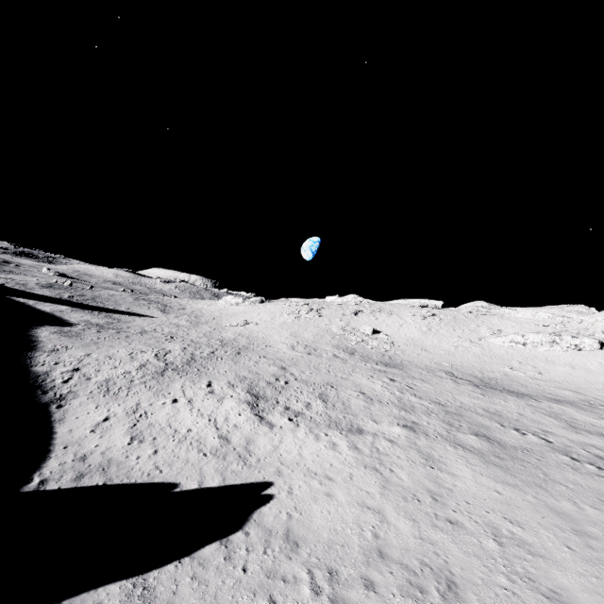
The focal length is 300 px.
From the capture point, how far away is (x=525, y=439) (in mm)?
16797

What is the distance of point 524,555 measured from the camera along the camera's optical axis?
865 cm

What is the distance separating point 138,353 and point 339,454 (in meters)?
22.0

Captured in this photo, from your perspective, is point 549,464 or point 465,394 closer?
point 549,464

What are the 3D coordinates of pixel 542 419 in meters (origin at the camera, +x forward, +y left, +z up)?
(20.59, -16.38, -8.01)

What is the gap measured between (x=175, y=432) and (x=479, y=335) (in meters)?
46.4

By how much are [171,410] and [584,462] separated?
2172 cm

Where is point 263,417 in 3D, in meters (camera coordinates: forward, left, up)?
(18.48, 2.34, -7.08)

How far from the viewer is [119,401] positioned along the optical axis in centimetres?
1861

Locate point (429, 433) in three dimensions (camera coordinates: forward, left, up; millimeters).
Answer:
(17125, -7251, -7465)

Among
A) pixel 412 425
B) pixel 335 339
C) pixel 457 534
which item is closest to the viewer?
pixel 457 534

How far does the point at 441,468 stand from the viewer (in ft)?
44.2

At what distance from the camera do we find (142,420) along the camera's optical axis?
55.0 ft

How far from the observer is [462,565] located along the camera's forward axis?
326 inches

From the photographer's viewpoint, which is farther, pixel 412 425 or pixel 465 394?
pixel 465 394

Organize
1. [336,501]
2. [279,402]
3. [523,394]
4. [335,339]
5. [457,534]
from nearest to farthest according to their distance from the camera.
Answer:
[457,534]
[336,501]
[279,402]
[523,394]
[335,339]

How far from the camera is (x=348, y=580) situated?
7641mm

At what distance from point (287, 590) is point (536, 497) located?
10.2m

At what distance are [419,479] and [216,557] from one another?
8468 mm

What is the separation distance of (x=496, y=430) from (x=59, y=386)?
2695 centimetres

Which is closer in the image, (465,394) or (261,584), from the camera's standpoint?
(261,584)

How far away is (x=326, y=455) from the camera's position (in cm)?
1459

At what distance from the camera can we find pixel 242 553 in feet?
27.9
